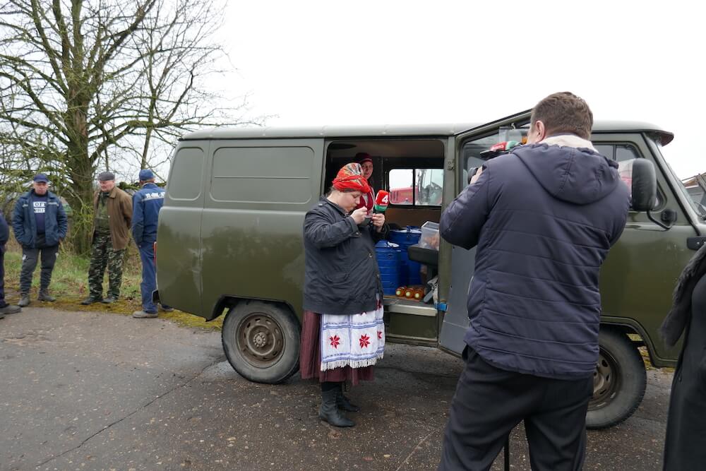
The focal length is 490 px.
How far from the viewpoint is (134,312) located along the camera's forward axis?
693cm

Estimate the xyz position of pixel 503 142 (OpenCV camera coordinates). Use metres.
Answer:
(0.95, -0.59, 3.11)

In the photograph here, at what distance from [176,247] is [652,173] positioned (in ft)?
12.5

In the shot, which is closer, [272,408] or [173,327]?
[272,408]

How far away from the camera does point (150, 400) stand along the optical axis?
4.07m

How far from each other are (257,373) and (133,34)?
32.6 ft

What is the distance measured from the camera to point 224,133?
14.8 ft

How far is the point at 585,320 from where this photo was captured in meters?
1.82

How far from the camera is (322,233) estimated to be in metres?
3.30

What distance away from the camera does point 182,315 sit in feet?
22.8

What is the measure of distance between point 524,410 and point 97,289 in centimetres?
729

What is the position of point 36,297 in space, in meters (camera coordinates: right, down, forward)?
(-5.06, 0.99, 7.87)

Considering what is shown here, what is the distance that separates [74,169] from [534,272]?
38.2 feet

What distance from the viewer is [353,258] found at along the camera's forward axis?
3473 millimetres

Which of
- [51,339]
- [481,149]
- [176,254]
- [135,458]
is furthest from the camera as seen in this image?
[51,339]

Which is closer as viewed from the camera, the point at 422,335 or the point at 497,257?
the point at 497,257

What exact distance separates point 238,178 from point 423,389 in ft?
8.27

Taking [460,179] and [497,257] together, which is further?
[460,179]

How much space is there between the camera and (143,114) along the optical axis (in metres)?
11.2

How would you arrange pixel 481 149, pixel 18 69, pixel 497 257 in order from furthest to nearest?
pixel 18 69, pixel 481 149, pixel 497 257

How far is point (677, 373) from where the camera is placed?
5.46 feet

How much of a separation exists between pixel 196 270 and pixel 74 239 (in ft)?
27.0

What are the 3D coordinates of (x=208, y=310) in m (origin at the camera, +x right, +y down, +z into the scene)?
(-1.31, 0.68, 4.45)
